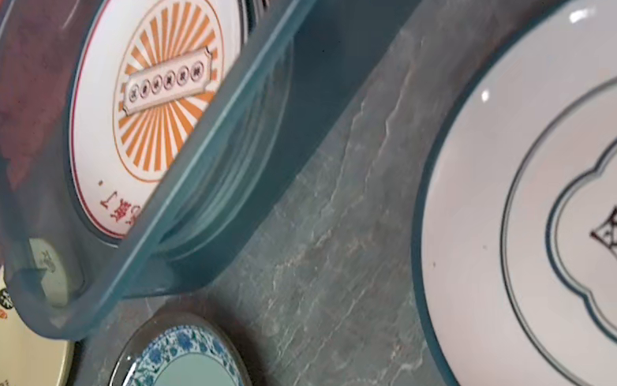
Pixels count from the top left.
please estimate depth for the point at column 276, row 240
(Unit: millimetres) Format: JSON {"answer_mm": 310}
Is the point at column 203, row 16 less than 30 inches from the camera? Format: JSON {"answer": true}
